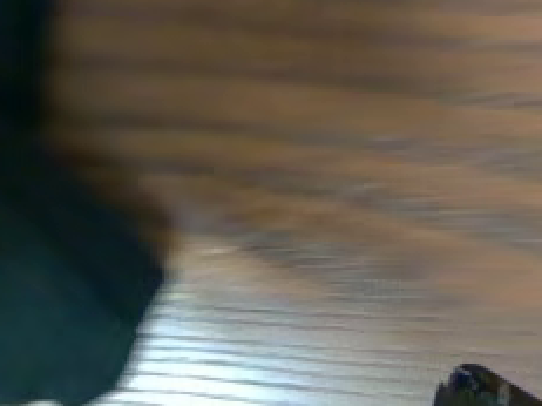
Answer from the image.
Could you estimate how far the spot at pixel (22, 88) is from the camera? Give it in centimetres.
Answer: 16 centimetres.
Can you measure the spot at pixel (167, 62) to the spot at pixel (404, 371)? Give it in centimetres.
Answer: 8 centimetres.
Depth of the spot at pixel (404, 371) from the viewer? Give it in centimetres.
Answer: 17 centimetres.
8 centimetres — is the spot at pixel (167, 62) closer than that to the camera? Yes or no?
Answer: No.
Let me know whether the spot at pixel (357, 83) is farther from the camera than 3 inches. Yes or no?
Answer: Yes.
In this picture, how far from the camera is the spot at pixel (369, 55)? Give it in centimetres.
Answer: 17 centimetres.
